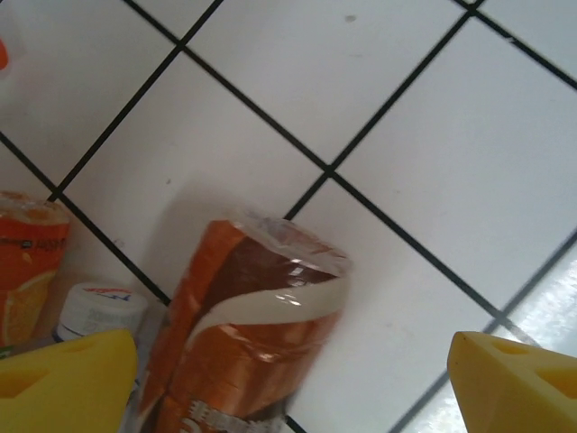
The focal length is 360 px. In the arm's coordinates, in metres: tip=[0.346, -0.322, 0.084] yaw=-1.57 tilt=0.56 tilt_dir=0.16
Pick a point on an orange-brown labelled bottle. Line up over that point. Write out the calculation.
Orange-brown labelled bottle: pixel (252, 343)
Spot straight below the gripper: (296, 336)
Offset right in the image ≈ -0.013 m
Offset up in the image ≈ -0.003 m
Image right, in the arm's axes = (cos(yaw), sin(yaw)) = (cos(-1.57), sin(-1.57)) = (0.001, -1.000)
Image up, in the arm's axes = (-sin(yaw), cos(yaw)) = (1.000, 0.001)
Move = offset right × image right + offset up × image up = -0.013 × (0.001, -1.000) + (-0.003) × (1.000, 0.001) = (-0.003, 0.013) m
New position = tip + move = (0.346, -0.322) + (-0.003, 0.013) = (0.343, -0.309) m
Length of the move = √((-0.003)² + 0.013²) = 0.013 m
Lined up to begin with (within 0.02 m)? 0.013 < 0.02, so yes
